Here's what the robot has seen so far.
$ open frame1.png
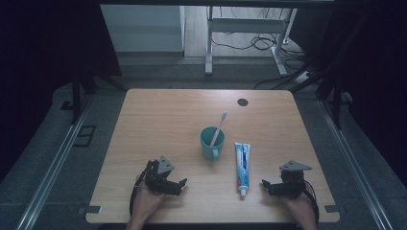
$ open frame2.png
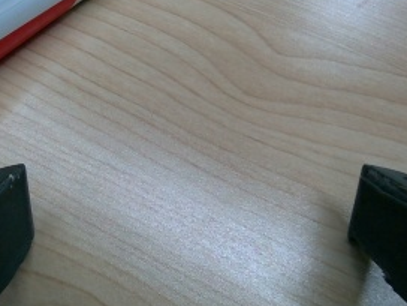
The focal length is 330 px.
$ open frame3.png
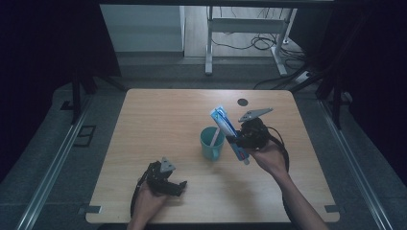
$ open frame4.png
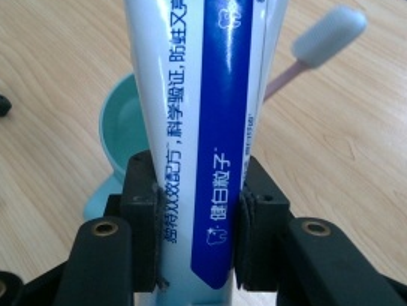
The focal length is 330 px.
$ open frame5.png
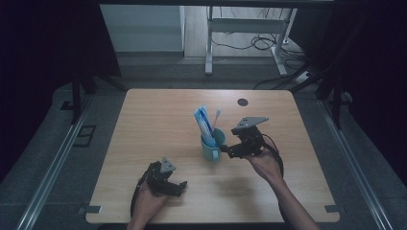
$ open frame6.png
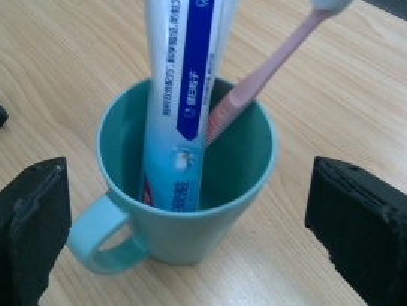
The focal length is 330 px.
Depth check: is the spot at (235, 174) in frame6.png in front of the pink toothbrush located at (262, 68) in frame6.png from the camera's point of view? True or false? false
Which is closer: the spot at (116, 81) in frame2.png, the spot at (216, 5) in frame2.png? the spot at (116, 81) in frame2.png
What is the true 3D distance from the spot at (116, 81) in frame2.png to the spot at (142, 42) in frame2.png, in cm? Estimated: 2.2 cm.
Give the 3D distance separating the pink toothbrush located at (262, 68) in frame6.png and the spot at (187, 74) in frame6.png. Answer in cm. About 4.0 cm.
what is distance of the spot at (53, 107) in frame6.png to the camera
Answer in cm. Roughly 29.0 cm.
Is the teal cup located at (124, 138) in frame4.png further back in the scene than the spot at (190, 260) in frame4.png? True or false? true
